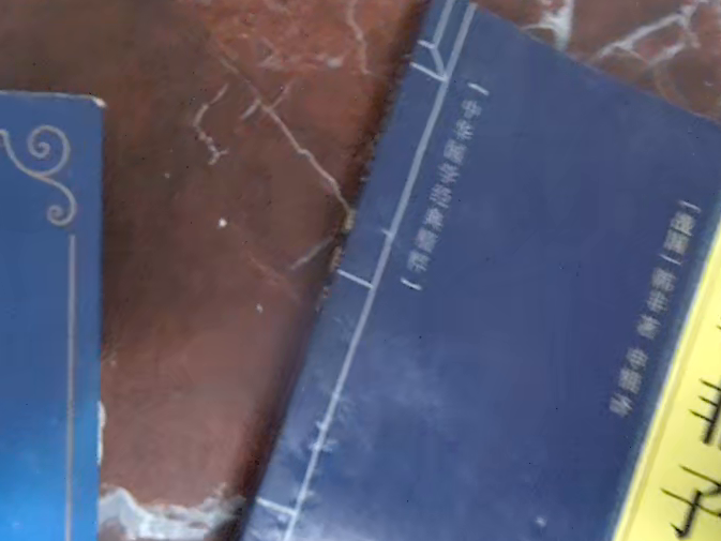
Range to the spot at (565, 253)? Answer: Roughly 7.3 inches from the viewpoint.
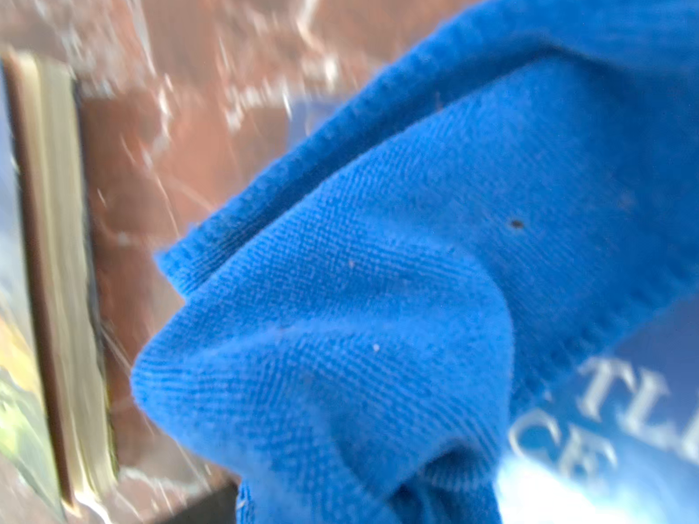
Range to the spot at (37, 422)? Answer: Roughly 6.0 inches from the viewpoint.
